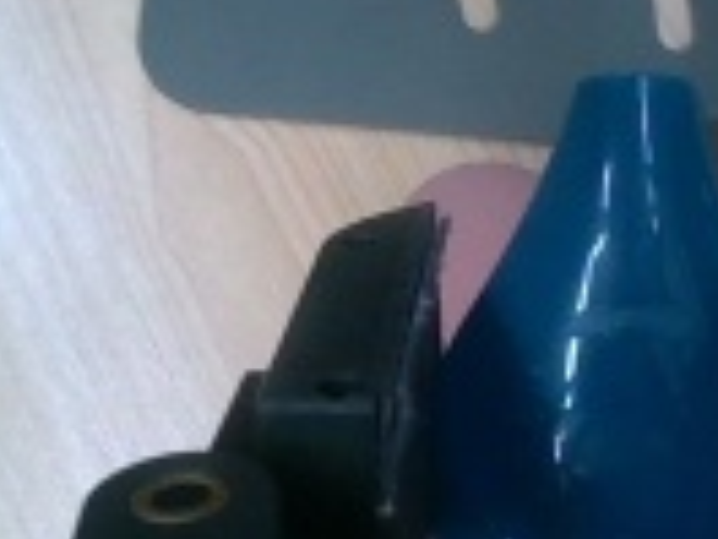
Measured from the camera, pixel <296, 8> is 9.7in away.
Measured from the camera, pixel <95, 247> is 9.8in away.
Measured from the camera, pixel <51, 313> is 9.8in away.
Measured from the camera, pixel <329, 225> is 9.6in away.
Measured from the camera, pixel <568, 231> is 3.8in away.
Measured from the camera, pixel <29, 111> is 10.0in away.
